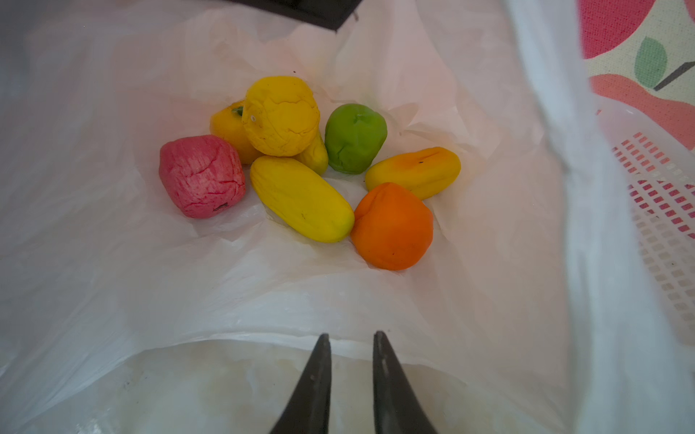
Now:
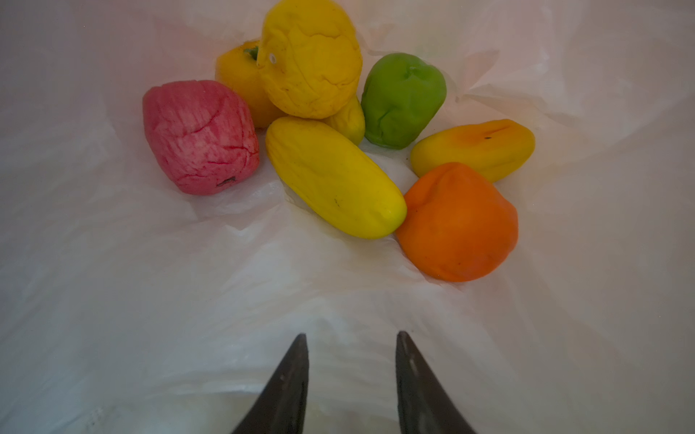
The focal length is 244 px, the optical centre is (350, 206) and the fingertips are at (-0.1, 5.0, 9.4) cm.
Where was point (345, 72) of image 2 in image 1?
[305, 124]
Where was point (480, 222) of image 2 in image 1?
[402, 222]
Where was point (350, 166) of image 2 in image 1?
[312, 190]
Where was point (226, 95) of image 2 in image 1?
[220, 145]
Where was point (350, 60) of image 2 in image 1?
[309, 115]
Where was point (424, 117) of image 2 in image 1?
[371, 150]
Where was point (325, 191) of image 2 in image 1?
[294, 209]
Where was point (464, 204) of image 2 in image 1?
[391, 211]
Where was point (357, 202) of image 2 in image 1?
[317, 214]
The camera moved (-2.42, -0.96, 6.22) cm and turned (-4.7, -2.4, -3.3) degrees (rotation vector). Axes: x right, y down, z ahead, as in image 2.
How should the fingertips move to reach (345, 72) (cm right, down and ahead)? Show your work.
Match in image 1: (305, 124)
Lens distortion: small
Without the rotation = (305, 124) rotated by (4.7, 2.4, 3.3) degrees = (320, 99)
Disparity in y = 99 - 72 = 27 px
Pixels from centre = 99 - 206 = -107 px
Depth = (focal length · move down - pixels from centre · move ahead) / disparity = (244 · (-0.96) - (-107) · 6.22) / 27 = (-234.24 - (-665.54)) / 27 = 431.3 / 27 = 16.0 cm
Right of the camera ≈ -0.3 cm
Down from the camera ≈ -8.3 cm
Offset = (right, down, depth) - fingertips = (-0.3, -8.3, 16.0) - (-0.1, 5.0, 9.4) = (-0.2, -13.3, 6.6) cm
Would the fingertips close on that exact spot? no
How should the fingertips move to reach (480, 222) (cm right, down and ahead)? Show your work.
Match in image 1: (402, 222)
Lens distortion: small
Without the rotation = (402, 222) rotated by (4.7, 2.4, 3.3) degrees = (412, 205)
Disparity in x = 412 - 480 = -68 px
Pixels from centre = 412 - 350 = 62 px
Depth = (focal length · move right - pixels from centre · move ahead) / disparity = (244 · (-2.42) - 62 · 6.22) / (-68) = (-590.48 - 385.64) / (-68) = -976.12 / (-68) = 14.4 cm
Right of the camera = (x - centre x) · depth / focal length = (480 - 350) · 14.4 / 244 = 7.7 cm
Down from the camera = (y - centre y) · depth / focal length = (222 - 206) · 14.4 / 244 = 0.9 cm
Offset = (right, down, depth) - fingertips = (7.7, 0.9, 14.4) - (-0.1, 5.0, 9.4) = (7.8, -4.1, 5.0) cm
Would the fingertips close on that exact spot? no
